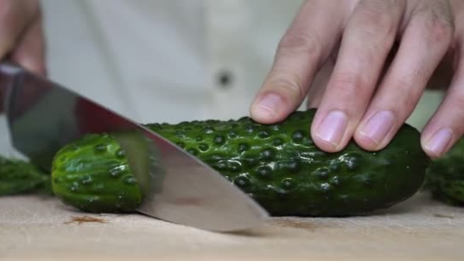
1. Report the longest visible dimension of the cucumber at column 280, row 166. Give it in centimetres.
13 cm
2. Ignore everything else; how wide is the cucumber at column 280, row 166, in centimetres?
4 cm
